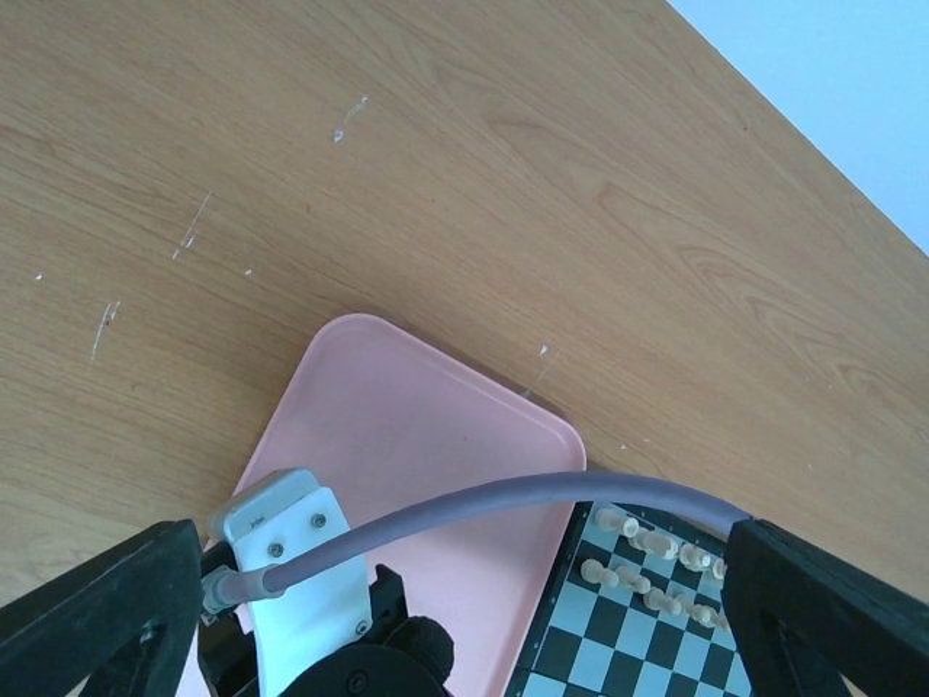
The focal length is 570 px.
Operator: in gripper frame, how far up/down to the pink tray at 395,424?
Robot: down 126 mm
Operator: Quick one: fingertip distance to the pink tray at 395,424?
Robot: 277 mm
